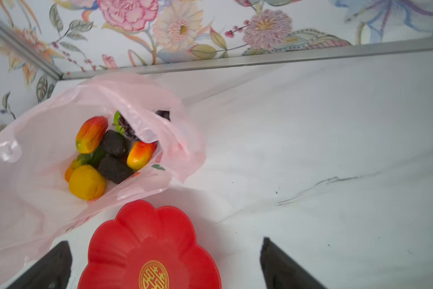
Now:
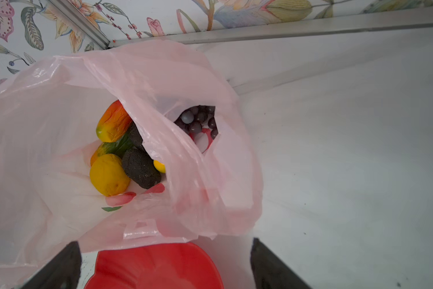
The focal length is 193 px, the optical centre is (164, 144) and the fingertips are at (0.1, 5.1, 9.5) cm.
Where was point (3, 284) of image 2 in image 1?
[25, 256]
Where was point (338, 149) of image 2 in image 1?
[240, 132]
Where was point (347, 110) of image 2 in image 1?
[242, 109]
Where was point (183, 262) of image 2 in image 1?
[161, 226]
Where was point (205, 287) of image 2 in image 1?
[180, 236]
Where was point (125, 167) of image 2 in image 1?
[104, 171]
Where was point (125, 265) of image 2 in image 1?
[113, 250]
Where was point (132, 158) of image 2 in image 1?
[108, 162]
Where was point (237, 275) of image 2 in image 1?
[199, 222]
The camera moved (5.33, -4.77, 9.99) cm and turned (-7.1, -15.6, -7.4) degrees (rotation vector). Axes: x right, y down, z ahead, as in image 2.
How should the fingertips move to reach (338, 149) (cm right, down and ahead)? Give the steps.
In image 1: (240, 132)
Lens distortion: small
With the camera's turn undone = (240, 132) rotated by (7.1, 15.6, 7.4) degrees = (314, 119)
Parallax in y = 119 - 149 = -30 px
Pixels from centre = 119 - 144 = -25 px
Depth = (focal length · move down - pixels from centre · move ahead) / parallax = (193 · (-4.77) - (-25) · 9.99) / (-30) = (-920.61 - (-249.75)) / (-30) = -670.86 / (-30) = 22.4 cm
Right of the camera = (x - centre x) · depth / focal length = (338 - 164) · 22.4 / 193 = 20.2 cm
Down from the camera = (y - centre y) · depth / focal length = (149 - 144) · 22.4 / 193 = 0.6 cm
From the fingertips = (right, down, depth) - fingertips = (20.2, 0.6, 22.4) - (0.1, 5.1, 9.5) = (20.1, -4.5, 12.9) cm
Between the fingers? no
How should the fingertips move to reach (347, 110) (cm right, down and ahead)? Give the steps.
In image 1: (242, 109)
Lens distortion: small
With the camera's turn undone = (242, 109) rotated by (7.1, 15.6, 7.4) degrees = (323, 91)
Parallax in x = 323 - 347 = -24 px
Pixels from centre = 323 - 164 = 159 px
Depth = (focal length · move right - pixels from centre · move ahead) / parallax = (193 · 5.33 - 159 · 9.99) / (-24) = (1028.69 - 1588.41) / (-24) = -559.72 / (-24) = 23.3 cm
Right of the camera ≈ 22.1 cm
Down from the camera ≈ -3.7 cm
From the fingertips = (right, down, depth) - fingertips = (22.1, -3.7, 23.3) - (0.1, 5.1, 9.5) = (22.0, -8.8, 13.8) cm
Between the fingers? no
